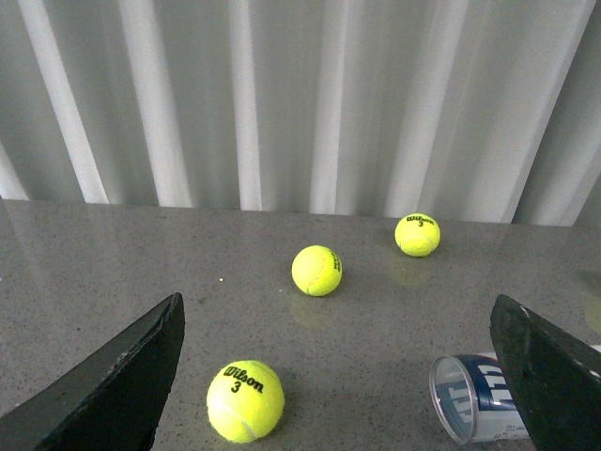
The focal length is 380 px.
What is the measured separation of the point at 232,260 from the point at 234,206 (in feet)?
0.626

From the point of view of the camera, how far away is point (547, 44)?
549 millimetres

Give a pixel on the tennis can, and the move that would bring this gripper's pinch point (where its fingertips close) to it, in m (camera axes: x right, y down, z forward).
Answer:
[473, 397], offset (0.131, 0.113, 0.198)

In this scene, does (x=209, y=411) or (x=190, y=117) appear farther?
(x=190, y=117)

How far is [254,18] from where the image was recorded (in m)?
0.526

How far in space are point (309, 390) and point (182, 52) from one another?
51.3 centimetres

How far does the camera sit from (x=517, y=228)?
71.3 centimetres

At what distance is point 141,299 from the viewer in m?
0.488

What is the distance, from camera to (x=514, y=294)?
1.776ft

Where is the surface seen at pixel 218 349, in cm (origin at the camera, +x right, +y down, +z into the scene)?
(-9.3, 13.5, 42.5)

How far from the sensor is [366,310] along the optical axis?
0.495 m

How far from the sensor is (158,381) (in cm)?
8.5

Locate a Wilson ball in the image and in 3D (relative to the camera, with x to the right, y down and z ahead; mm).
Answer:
(245,401), at (-45, 142, 310)

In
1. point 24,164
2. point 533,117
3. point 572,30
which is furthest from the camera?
point 24,164

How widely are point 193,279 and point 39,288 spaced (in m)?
0.201

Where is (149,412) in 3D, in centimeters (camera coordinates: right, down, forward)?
(-3.3, 4.0, 8.2)

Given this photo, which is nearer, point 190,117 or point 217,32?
point 217,32

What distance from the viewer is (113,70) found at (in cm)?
59.8

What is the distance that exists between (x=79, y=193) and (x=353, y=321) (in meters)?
0.585
